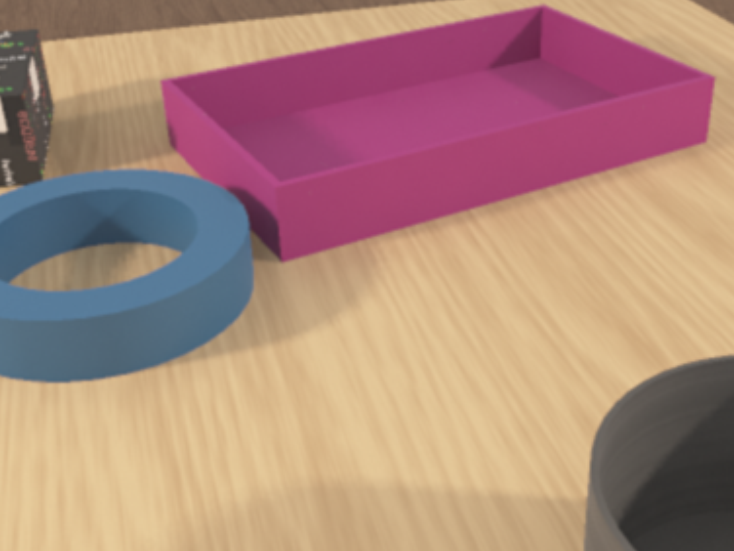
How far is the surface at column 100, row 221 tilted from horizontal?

About 90 degrees.

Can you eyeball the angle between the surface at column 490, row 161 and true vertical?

About 0 degrees.

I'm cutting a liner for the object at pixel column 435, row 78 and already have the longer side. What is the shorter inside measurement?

About 4.9 inches.

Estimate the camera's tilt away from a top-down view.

About 60 degrees.

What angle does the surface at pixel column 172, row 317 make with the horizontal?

About 90 degrees.

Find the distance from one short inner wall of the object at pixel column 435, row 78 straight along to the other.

About 8.2 inches.

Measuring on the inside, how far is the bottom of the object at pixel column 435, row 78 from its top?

About 1.1 inches.

